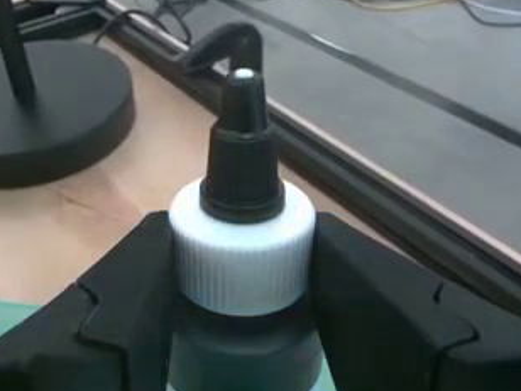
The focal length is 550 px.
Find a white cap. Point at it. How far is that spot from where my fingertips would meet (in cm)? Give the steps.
Where the fingertips would meet: at (240, 233), depth ≈ 10.9 cm
White cap: at (241, 261), depth ≈ 9.1 cm
Ahead = object depth - fingertip depth = 9.1 - 10.9 = -1.8 cm
Right of the fingertips ≈ -0.2 cm
Down from the fingertips ≈ 0.2 cm
Straight-line distance = √(ahead² + right² + down²) = √((-1.8)² + (-0.2)² + 0.2²) = 1.8 cm
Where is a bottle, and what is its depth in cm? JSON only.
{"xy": [244, 371], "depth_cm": 9.5}
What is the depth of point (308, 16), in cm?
254.8
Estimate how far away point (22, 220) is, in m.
0.321
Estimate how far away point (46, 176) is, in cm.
34.4
